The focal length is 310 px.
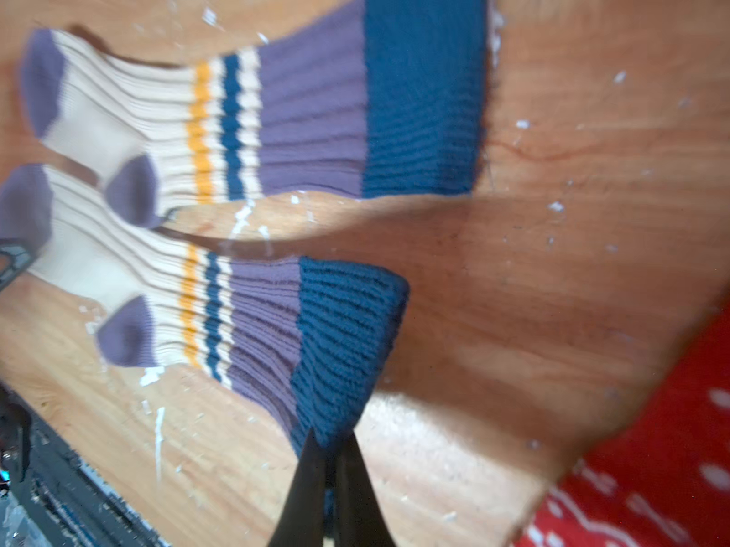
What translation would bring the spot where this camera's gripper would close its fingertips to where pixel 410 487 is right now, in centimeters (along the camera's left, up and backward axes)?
(-2.8, -3.1, -3.2)

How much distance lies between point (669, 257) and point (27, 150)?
0.429 metres

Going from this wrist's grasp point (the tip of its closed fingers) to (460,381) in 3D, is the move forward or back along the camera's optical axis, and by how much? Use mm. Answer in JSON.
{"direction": "forward", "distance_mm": 22}

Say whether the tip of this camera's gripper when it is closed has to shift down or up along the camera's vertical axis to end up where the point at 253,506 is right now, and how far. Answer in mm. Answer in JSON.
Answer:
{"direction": "down", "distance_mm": 70}

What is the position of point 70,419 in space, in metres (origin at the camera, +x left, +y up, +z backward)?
(0.260, -0.121, -0.246)

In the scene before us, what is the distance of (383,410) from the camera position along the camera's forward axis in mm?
130

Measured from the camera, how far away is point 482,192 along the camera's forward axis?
110 millimetres

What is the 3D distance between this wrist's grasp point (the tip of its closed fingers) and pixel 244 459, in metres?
0.100

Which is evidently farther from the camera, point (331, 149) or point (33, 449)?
point (33, 449)

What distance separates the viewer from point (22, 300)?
271 mm

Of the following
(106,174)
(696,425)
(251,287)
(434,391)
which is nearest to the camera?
(696,425)

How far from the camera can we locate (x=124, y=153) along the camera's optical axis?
0.565ft

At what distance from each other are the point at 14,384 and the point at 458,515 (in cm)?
44.9

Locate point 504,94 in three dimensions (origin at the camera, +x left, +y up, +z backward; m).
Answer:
(-0.045, 0.055, -0.105)

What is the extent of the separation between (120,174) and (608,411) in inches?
9.95

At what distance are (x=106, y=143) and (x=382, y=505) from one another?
0.245 metres

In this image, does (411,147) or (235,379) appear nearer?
(411,147)

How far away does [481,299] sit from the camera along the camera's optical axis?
0.370 ft

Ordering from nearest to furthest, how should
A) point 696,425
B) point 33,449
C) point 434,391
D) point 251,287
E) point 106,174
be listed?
1. point 696,425
2. point 434,391
3. point 251,287
4. point 106,174
5. point 33,449

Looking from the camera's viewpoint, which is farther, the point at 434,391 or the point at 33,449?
the point at 33,449

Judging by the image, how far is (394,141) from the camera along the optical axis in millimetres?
112

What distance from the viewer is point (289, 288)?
136 millimetres

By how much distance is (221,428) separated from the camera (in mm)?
169

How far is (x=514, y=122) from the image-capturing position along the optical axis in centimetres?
10.5

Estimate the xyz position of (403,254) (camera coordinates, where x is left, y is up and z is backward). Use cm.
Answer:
(-1.4, 0.7, -12.2)
